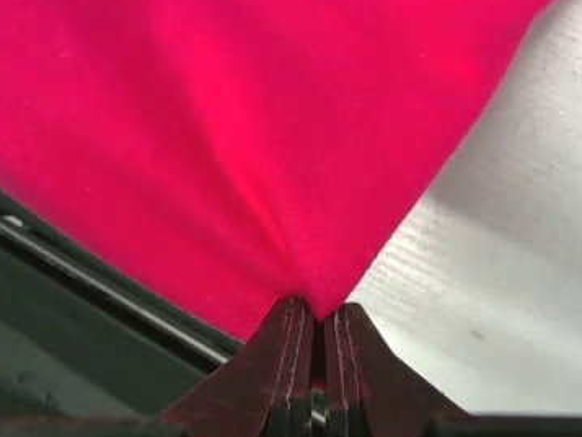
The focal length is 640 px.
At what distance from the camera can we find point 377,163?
224 mm

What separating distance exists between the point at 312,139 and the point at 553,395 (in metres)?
0.140

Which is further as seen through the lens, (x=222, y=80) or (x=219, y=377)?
(x=222, y=80)

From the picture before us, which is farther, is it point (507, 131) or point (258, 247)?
point (507, 131)

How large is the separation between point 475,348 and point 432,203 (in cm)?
6.2

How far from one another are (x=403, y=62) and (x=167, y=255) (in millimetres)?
114

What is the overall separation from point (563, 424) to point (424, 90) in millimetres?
202

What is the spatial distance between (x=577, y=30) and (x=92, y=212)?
0.180 metres

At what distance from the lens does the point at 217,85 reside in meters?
0.227

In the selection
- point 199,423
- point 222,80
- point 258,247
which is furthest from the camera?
point 222,80

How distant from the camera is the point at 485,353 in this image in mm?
256

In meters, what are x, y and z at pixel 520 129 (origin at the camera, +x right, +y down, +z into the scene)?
(0.087, -0.034, 0.240)

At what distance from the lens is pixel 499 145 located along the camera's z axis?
24.3 centimetres

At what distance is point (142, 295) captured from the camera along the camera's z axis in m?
0.312

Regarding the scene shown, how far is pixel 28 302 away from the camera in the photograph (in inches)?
13.15

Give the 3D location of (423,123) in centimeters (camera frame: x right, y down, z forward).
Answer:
(4.7, -3.4, 22.6)

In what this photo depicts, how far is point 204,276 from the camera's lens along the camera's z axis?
6.08 inches

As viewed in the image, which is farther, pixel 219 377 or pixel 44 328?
pixel 44 328

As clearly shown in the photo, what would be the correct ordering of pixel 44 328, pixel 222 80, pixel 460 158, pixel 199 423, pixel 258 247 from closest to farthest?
pixel 199 423
pixel 258 247
pixel 222 80
pixel 460 158
pixel 44 328

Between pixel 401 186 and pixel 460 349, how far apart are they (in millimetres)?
79

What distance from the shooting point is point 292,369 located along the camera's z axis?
0.099 metres

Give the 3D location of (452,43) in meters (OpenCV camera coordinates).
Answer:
(0.056, -0.061, 0.220)

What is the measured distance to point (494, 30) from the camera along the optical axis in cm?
21.9
